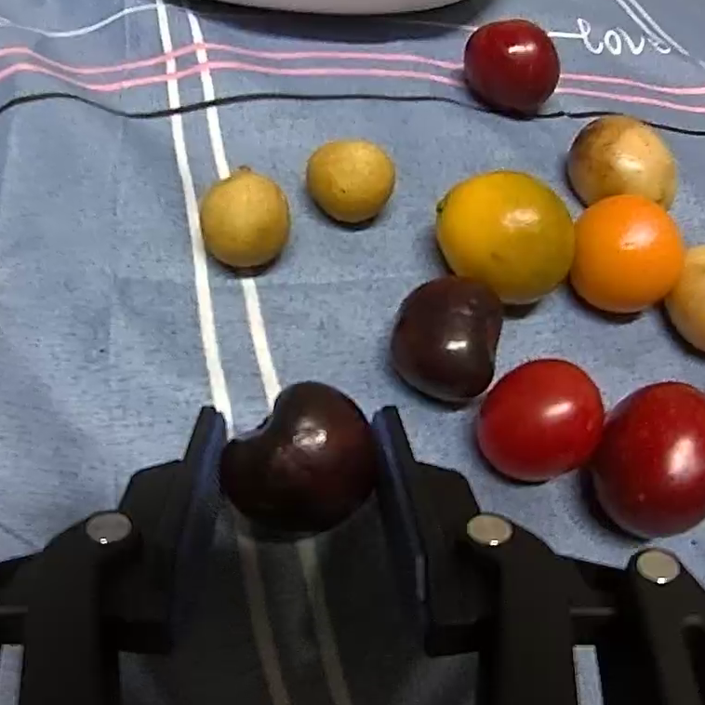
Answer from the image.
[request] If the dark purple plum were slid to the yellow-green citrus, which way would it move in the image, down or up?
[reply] up
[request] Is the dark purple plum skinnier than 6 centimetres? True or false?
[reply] true
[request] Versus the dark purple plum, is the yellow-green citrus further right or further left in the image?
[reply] right
